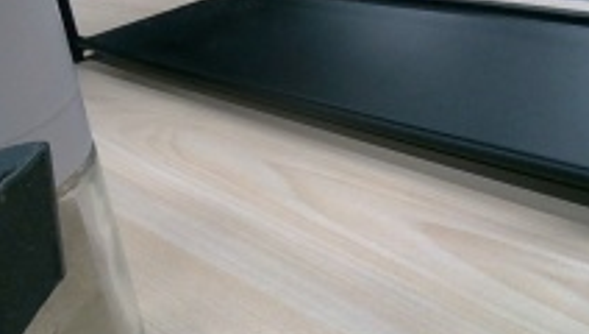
viewer distance to the point at <412, 40> - 0.391 metres.
direct distance the point at <193, 204>–the point at <254, 107> - 0.095 metres.
proximity winner the point at <582, 257> vs the point at <95, 43> - The point at <582, 257>.
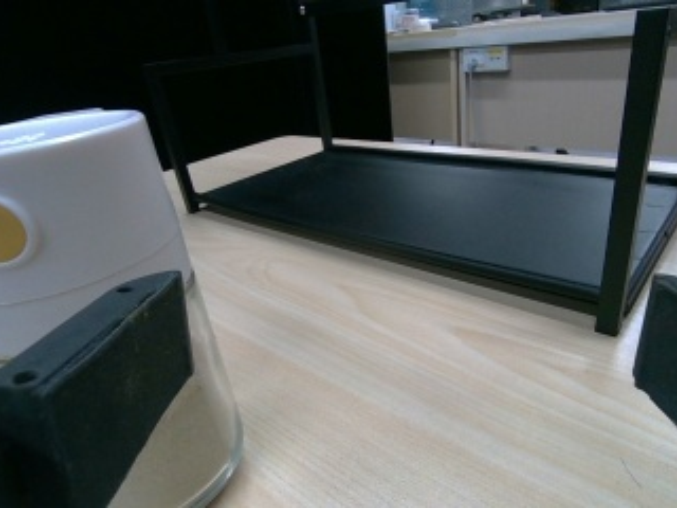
viewer distance to the white-capped jar located at <58, 263> - 0.103 metres.
direct distance the point at <140, 193>–the point at <419, 216> - 0.255 metres.
proximity winner the point at <419, 216> vs the point at <140, 193> - The point at <140, 193>.
